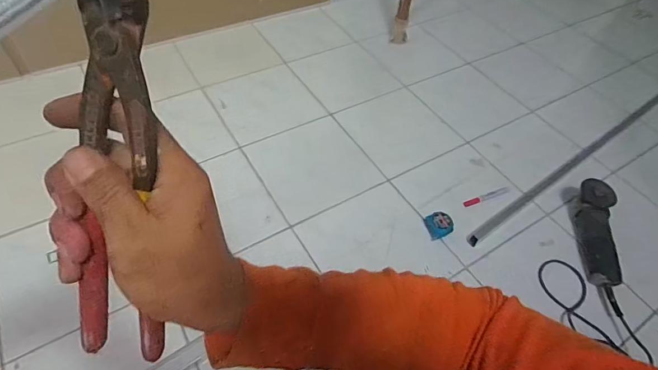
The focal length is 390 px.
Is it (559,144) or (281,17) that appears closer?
(559,144)

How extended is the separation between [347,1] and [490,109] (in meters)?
0.67

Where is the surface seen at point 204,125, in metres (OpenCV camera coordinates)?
(-0.358, -0.171, 1.120)

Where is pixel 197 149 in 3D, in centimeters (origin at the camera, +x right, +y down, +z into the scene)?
(-36.0, -9.8, 106.4)

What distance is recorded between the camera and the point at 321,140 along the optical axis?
1094 millimetres

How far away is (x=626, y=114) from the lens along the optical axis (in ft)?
4.08

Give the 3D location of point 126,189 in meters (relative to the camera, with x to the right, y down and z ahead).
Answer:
(-0.106, 0.002, 0.204)

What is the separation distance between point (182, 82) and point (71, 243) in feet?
3.74

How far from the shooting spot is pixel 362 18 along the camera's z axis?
1.45 meters

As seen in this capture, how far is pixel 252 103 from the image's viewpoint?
46.70 inches

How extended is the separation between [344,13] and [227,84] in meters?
0.55

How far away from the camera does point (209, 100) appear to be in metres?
1.20

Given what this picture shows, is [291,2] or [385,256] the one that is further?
[291,2]

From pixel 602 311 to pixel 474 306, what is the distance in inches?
27.39

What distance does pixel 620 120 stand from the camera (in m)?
1.25

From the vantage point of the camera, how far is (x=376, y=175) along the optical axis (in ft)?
3.52

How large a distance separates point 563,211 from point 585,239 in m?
0.13

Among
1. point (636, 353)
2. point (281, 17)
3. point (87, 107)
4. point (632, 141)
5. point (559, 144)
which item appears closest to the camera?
point (87, 107)

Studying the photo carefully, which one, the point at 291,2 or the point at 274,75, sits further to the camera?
the point at 291,2

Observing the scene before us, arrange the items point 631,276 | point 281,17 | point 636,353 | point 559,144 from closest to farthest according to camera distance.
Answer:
1. point 636,353
2. point 631,276
3. point 559,144
4. point 281,17

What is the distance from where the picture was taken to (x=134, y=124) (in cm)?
20.3

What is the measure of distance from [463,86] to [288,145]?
2.140 ft

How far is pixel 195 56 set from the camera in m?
1.29
